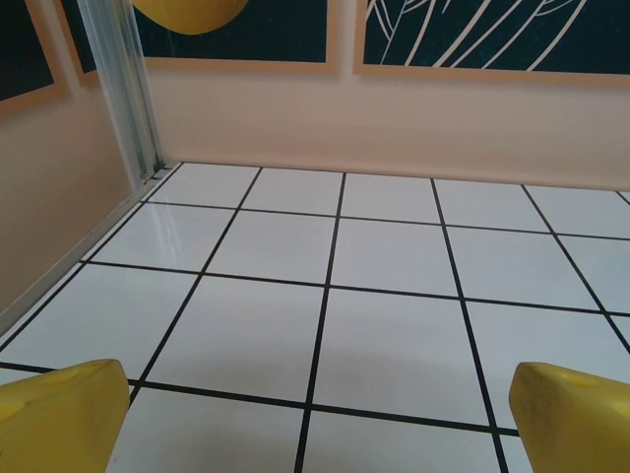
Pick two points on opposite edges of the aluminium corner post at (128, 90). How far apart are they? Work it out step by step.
True size ~ 5.1 cm
Edge pixels: (105, 97), (147, 85)
Apparent size = sqrt((147 - 105)**2 + (97 - 85)**2) = 44 px
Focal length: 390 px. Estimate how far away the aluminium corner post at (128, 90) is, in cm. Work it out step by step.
Distance = focal length * true size / apparent size = 390 * 5.1 / 44 = 45.2 cm
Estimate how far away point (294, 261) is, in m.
0.32
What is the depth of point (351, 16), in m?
0.41
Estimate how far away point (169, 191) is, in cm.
42.0
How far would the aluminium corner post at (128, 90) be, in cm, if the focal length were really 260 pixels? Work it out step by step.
Distance = focal length * true size / apparent size = 260 * 5.1 / 44 = 30.1 cm
